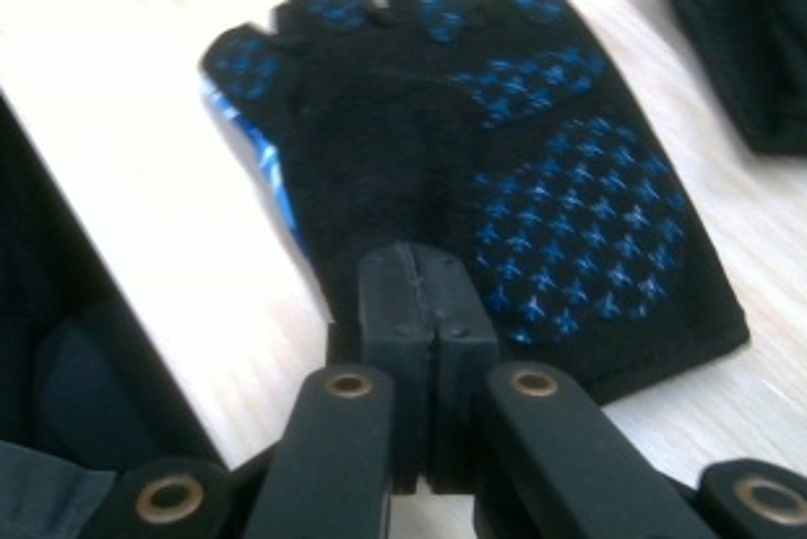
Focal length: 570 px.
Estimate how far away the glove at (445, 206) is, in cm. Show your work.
Actual size ≈ 8.5 cm
Opposite edges: (319, 275), (634, 103)
Size in pixels = √((634 − 319)² + (275 − 103)²) = 359 px
Distance = focal length × actual size ÷ size in pixels = 570 × 8.5 ÷ 359 = 13.5 cm
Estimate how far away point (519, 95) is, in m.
0.13
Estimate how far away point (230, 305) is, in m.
0.12
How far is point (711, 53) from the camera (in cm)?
14.1
